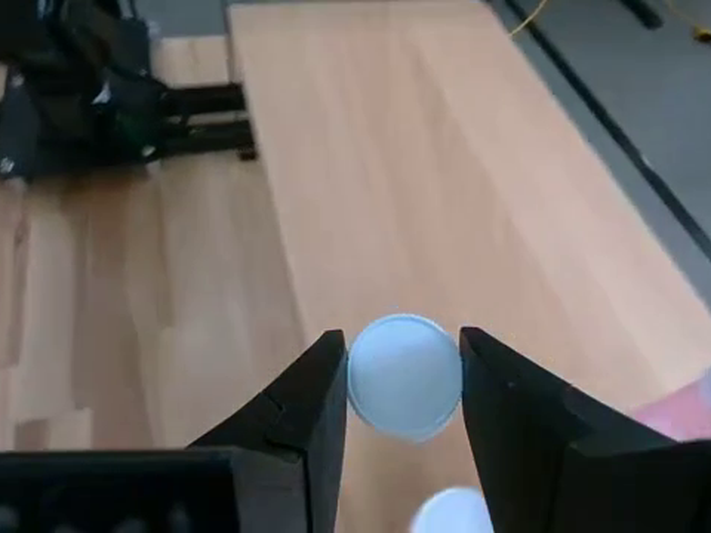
- sensor-to-shelf board at pixel (x=470, y=176) distance (centimeters): 26.0
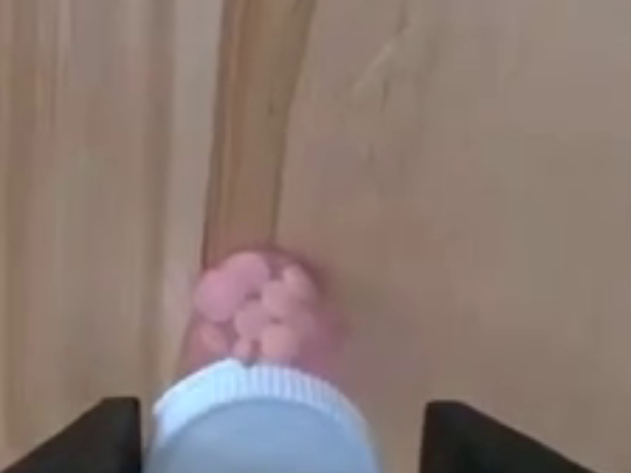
- sensor-to-surface at (x=116, y=358) distance (centimeters): 15.7
